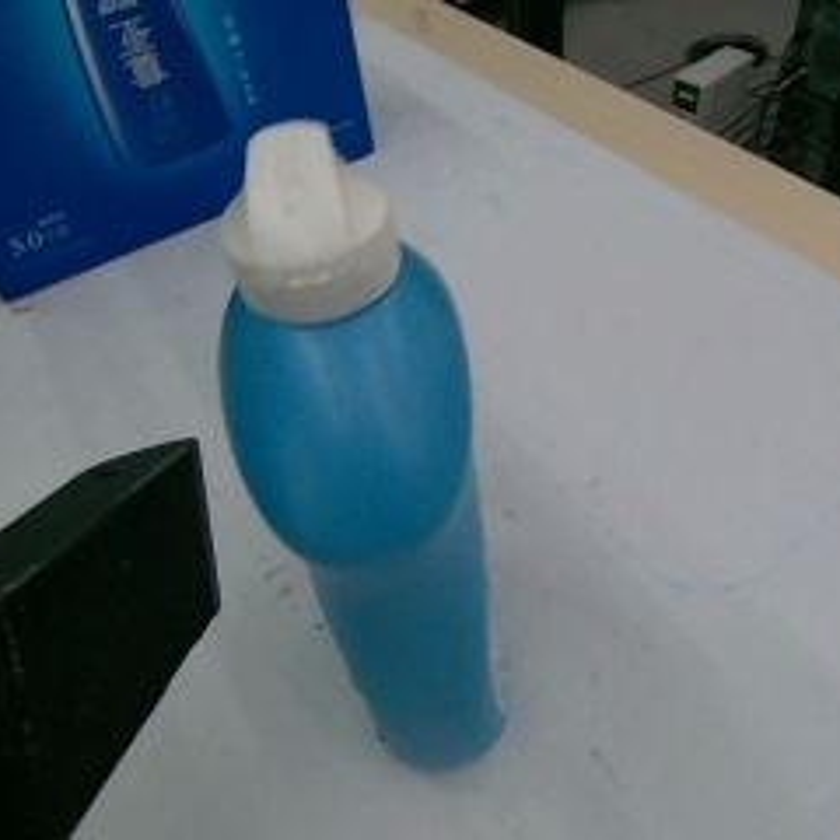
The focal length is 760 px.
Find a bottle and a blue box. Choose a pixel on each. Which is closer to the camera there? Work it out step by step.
Bottle: pixel (348, 393), depth ≈ 13.8 cm
Blue box: pixel (68, 113), depth ≈ 39.5 cm
Depths: 13.8 < 39.5
Closer: bottle
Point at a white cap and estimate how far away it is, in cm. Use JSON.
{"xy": [306, 222], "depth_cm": 12.9}
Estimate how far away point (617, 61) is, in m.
2.157
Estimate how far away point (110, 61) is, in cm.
39.2
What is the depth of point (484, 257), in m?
0.439
